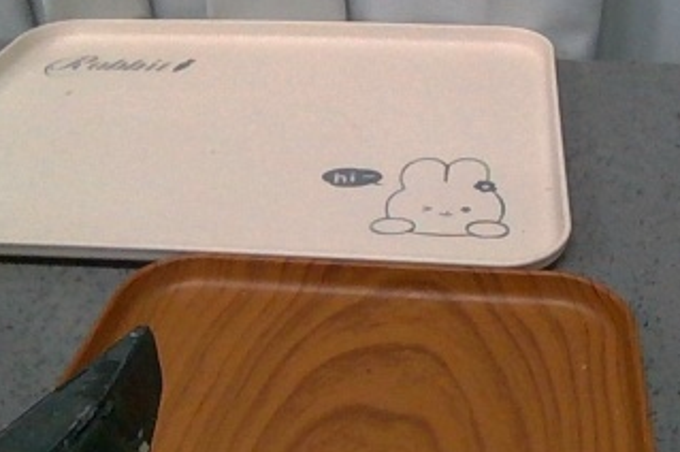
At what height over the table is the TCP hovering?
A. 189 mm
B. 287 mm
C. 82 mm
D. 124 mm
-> A
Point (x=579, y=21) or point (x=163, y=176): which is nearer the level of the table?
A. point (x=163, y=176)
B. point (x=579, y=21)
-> A
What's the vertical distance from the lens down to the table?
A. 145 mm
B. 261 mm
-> B
